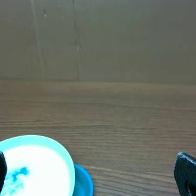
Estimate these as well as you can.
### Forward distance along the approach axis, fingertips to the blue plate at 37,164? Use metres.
0.146

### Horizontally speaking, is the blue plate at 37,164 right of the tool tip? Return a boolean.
false

